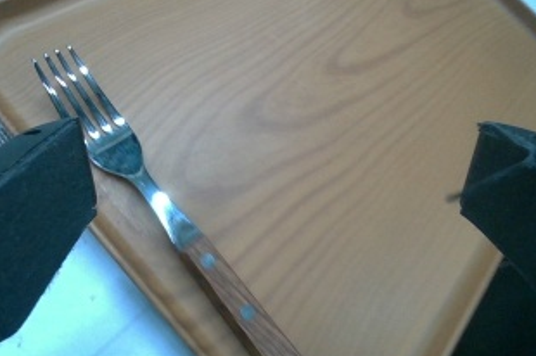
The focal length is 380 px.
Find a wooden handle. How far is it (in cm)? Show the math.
Pixel: (272, 349)
Edges: (230, 325), (258, 303)
Size in pixels = √((258 − 230)² + (325 − 303)²) = 36 px
Physical size ≈ 1.6 cm
Distance from the camera = focal length × physical size ÷ size in pixels = 380 × 1.6 ÷ 36 = 16.9 cm
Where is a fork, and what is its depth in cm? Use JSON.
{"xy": [111, 139], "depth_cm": 17.3}
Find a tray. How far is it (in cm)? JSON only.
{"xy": [306, 76], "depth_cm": 22.8}
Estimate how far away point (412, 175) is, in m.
0.224
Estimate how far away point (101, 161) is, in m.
0.168
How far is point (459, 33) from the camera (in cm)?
29.3
